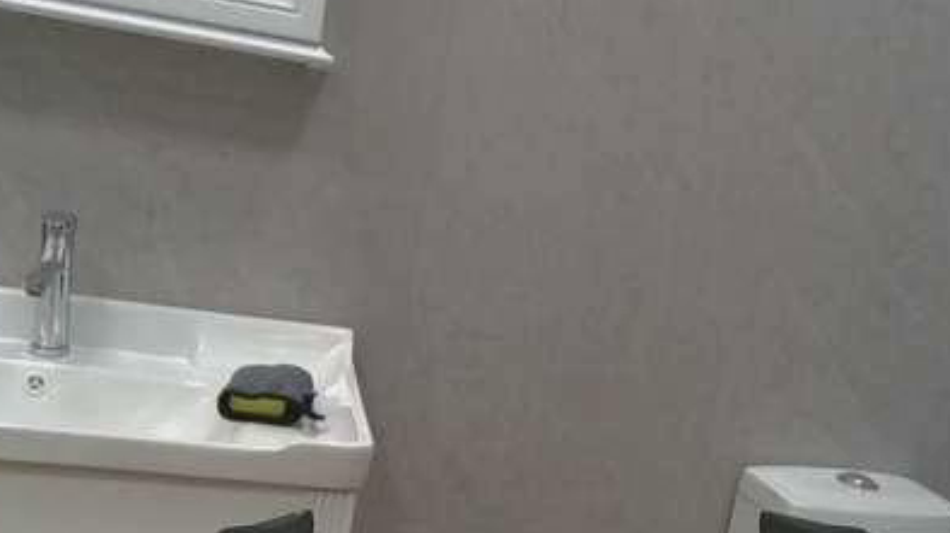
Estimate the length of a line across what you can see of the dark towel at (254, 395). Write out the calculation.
Actual size ~ 11.0 cm
Opposite edges: (220, 395), (314, 395)
Apparent size = 314 - 220 = 94 px
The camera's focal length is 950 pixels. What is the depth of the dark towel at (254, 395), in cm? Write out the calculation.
Distance = focal length * actual size / apparent size = 950 * 11.0 / 94 = 111.2 cm
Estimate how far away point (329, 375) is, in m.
1.32
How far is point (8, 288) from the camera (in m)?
1.29
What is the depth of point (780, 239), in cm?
151.2
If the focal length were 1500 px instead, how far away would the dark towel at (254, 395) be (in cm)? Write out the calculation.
Distance = focal length * actual size / apparent size = 1500 * 11.0 / 94 = 175.5 cm
